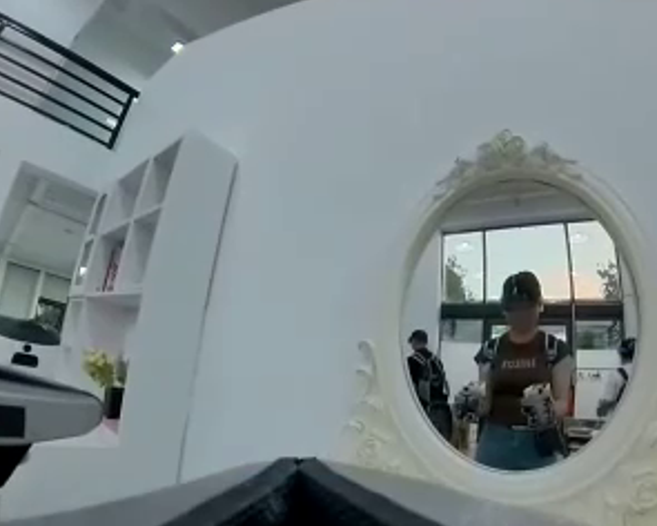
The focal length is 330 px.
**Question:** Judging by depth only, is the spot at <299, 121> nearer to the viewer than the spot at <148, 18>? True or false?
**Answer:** True

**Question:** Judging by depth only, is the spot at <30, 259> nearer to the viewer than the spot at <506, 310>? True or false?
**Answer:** False

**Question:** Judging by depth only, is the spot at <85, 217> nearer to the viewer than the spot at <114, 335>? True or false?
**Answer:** False

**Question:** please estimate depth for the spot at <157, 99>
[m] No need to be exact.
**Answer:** 2.6

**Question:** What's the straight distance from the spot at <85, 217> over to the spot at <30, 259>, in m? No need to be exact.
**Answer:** 2.2

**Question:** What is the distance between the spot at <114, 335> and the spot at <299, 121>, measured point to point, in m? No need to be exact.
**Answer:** 1.4

